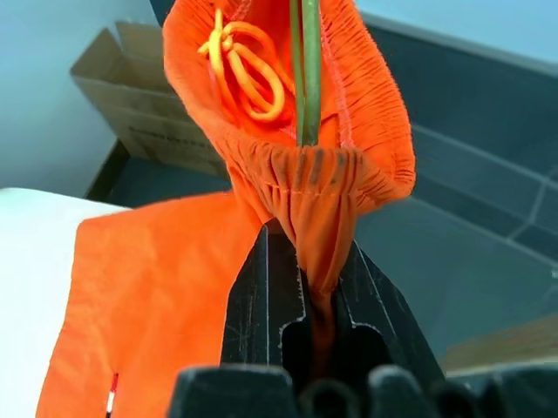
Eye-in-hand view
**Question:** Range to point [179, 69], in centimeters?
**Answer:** About 10.8 cm.

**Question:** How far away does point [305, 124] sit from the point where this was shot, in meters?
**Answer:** 0.093 m.

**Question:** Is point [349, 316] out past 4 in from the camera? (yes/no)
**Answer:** no

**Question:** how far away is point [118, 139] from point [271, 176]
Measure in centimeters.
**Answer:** Straight line: 118.4 cm.

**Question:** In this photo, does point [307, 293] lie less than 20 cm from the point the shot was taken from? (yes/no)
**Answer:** yes

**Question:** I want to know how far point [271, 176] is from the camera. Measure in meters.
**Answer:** It's 0.064 m away.

